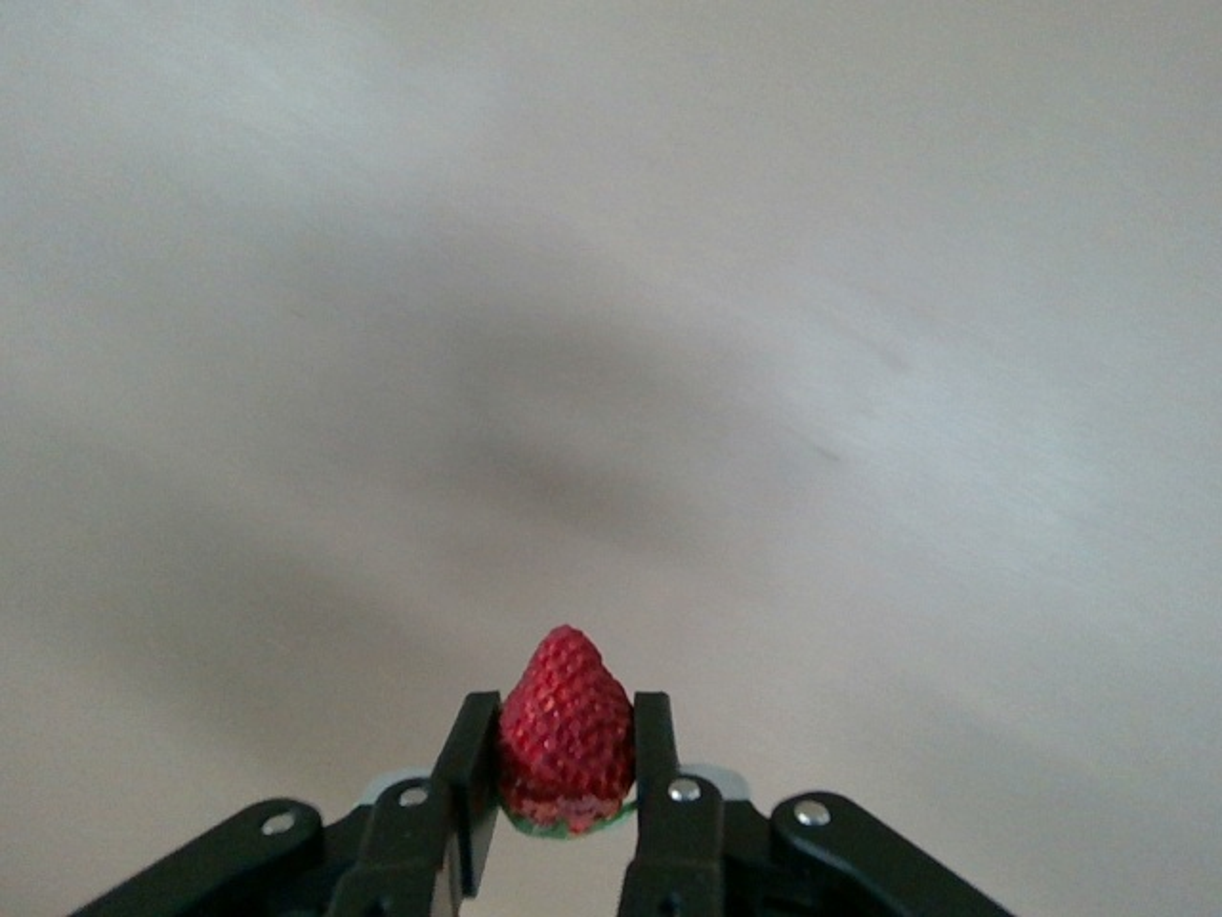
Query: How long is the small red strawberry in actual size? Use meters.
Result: 0.039 meters
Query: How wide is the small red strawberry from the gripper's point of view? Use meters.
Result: 0.025 meters
